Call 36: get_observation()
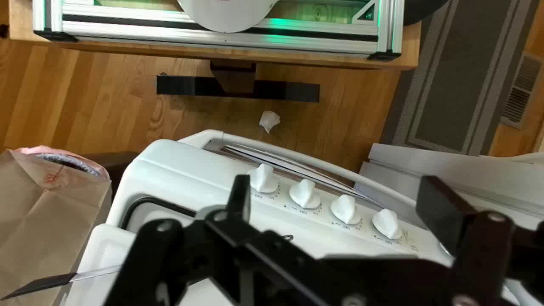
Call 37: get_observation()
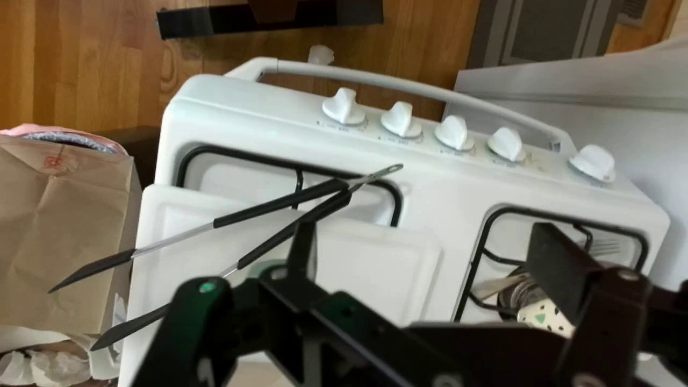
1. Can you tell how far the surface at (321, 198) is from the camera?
Close to 39 centimetres.
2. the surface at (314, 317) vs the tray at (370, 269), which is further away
The farther one is the tray at (370, 269).
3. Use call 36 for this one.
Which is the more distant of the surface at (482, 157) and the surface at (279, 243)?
The surface at (482, 157) sits farther back.
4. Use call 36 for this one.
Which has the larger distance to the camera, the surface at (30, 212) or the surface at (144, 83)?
The surface at (144, 83), by depth.
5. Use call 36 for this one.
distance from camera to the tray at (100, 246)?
36 centimetres.
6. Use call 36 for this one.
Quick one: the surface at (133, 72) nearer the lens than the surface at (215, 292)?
no
